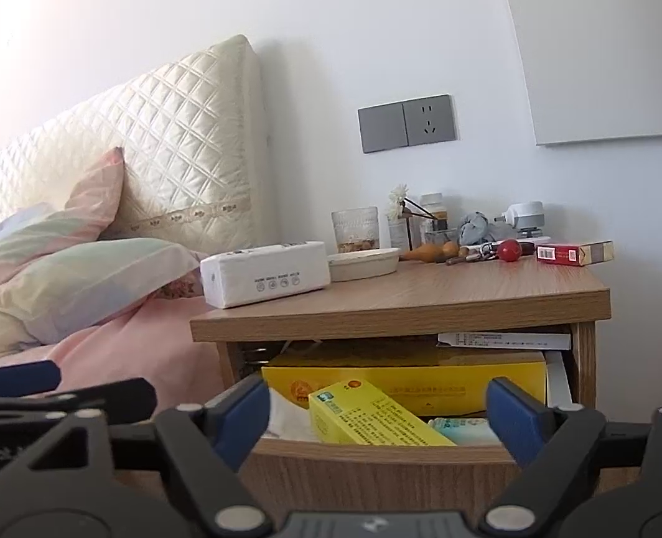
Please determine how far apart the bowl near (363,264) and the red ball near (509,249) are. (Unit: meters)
0.191

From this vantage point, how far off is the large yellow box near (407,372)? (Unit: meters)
0.409

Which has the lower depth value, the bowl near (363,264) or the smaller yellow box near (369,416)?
smaller yellow box

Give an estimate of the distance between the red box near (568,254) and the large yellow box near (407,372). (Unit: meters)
0.219

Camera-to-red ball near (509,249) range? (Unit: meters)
0.558

